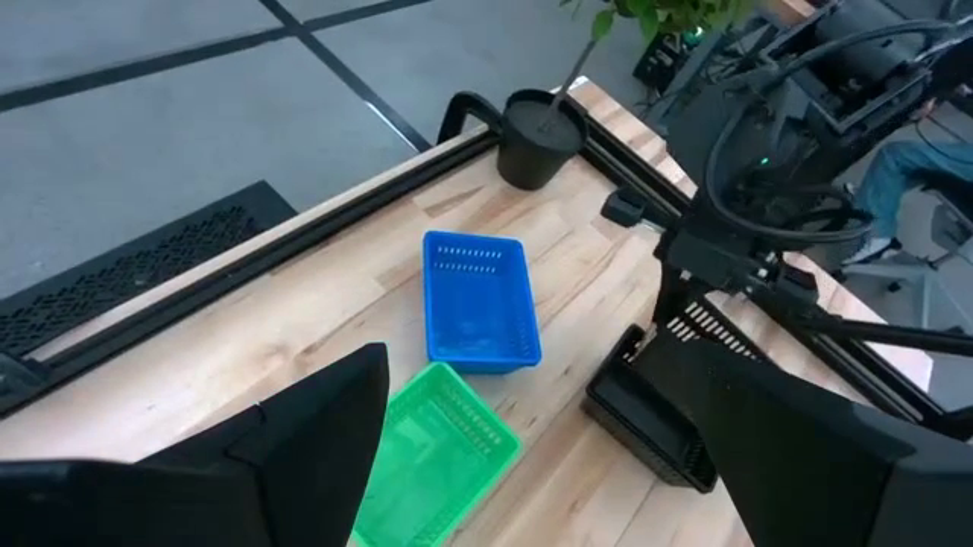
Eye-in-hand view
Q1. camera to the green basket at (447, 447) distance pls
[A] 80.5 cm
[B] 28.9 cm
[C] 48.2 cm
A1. C

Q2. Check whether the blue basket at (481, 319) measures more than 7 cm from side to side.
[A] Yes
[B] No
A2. A

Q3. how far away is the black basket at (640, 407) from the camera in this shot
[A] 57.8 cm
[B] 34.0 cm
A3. A

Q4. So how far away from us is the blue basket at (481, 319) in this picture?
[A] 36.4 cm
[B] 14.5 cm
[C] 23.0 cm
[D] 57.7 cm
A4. D

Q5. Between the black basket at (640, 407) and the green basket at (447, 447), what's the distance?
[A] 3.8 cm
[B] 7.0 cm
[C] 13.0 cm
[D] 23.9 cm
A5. D

